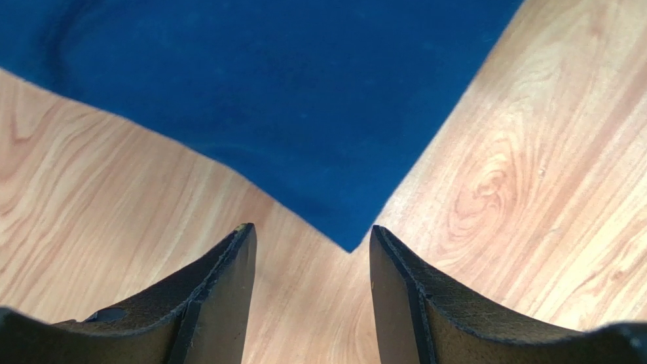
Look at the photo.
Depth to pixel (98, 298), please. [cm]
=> 21.1 cm
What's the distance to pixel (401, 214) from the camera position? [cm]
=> 21.1 cm
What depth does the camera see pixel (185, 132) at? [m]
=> 0.190 m
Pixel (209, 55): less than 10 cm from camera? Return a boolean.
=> false
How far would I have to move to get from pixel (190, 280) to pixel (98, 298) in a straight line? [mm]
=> 150 mm
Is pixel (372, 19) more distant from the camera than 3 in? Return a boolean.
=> true
